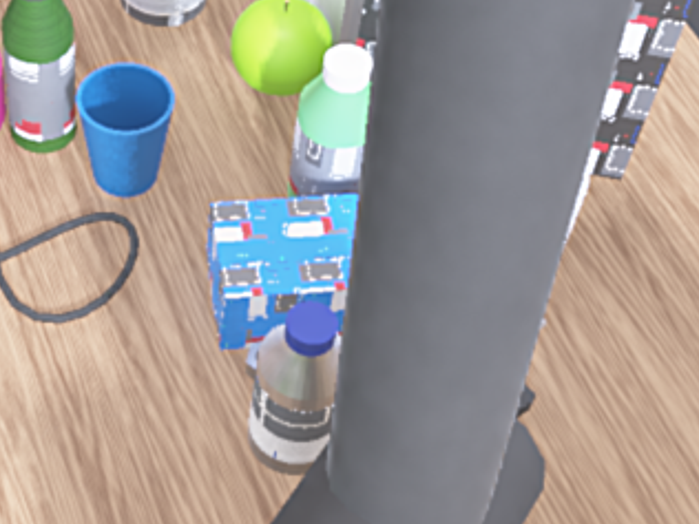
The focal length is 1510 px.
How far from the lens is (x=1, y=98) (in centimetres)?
107.7

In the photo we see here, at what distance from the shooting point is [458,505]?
0.66 metres

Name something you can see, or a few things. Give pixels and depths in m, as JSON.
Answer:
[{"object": "bottle", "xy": [330, 127], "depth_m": 1.001}]

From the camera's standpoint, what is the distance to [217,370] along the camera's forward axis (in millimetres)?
990

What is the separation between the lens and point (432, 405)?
0.60 meters

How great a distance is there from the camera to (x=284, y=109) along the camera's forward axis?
1138mm

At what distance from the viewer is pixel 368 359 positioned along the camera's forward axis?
0.59 m

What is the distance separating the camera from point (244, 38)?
3.615ft

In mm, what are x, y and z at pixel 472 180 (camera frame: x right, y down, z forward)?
(39, -26, 495)

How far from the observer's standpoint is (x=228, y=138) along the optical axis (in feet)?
3.66
